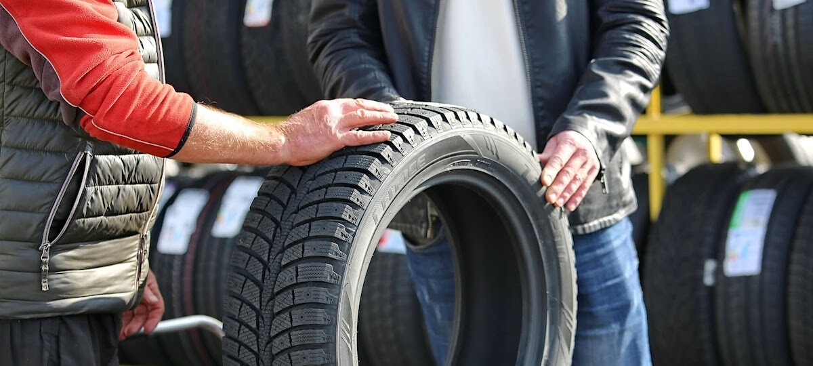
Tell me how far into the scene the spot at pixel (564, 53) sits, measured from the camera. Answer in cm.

196.1 cm.

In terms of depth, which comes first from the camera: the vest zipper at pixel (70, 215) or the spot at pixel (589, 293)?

The vest zipper at pixel (70, 215).

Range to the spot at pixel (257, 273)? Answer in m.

1.653 m.

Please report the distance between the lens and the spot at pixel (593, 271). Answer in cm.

198.0 cm.

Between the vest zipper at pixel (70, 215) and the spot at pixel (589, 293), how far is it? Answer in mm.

718 mm.

